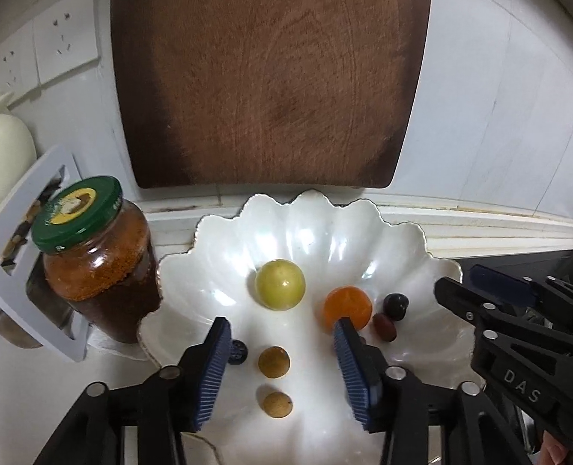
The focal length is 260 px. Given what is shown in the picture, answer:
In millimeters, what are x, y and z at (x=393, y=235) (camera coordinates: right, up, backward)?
(119, -2, -275)

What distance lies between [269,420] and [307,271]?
0.163m

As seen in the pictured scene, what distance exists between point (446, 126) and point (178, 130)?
0.950 feet

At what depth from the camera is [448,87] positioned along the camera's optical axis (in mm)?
220

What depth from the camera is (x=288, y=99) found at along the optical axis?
203 mm

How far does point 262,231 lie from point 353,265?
10.8 cm

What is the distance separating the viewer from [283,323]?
0.240m

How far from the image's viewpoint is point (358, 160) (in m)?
0.244

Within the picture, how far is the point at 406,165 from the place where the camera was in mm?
291

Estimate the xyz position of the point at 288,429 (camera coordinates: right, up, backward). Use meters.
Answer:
(0.002, -0.149, -0.160)

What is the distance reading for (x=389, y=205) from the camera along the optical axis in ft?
1.091

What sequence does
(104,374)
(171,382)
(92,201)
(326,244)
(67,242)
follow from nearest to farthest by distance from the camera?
1. (171,382)
2. (67,242)
3. (92,201)
4. (104,374)
5. (326,244)

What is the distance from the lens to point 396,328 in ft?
0.772

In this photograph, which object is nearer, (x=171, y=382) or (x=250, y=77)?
(x=171, y=382)

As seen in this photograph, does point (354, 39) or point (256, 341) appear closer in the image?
point (354, 39)

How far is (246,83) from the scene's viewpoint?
0.622 feet

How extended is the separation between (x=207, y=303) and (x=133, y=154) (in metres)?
0.162

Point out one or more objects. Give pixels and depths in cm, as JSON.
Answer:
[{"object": "white scalloped dish", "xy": [183, 273], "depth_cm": 21.6}, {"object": "green-lidded jar", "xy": [97, 261], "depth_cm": 14.8}]
